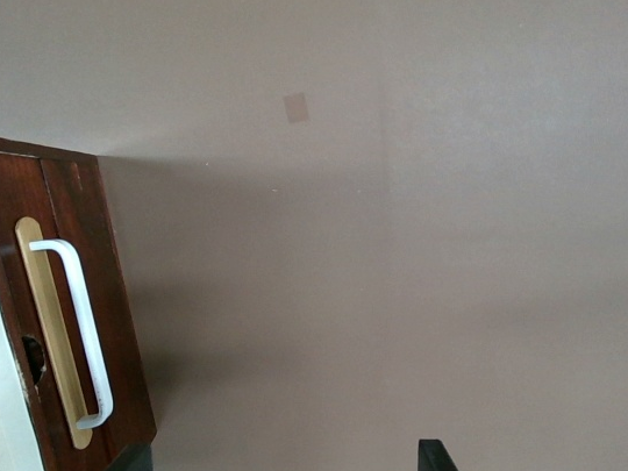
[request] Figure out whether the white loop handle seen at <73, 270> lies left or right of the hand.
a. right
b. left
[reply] b.
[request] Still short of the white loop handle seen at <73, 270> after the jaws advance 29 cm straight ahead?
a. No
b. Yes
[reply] a.
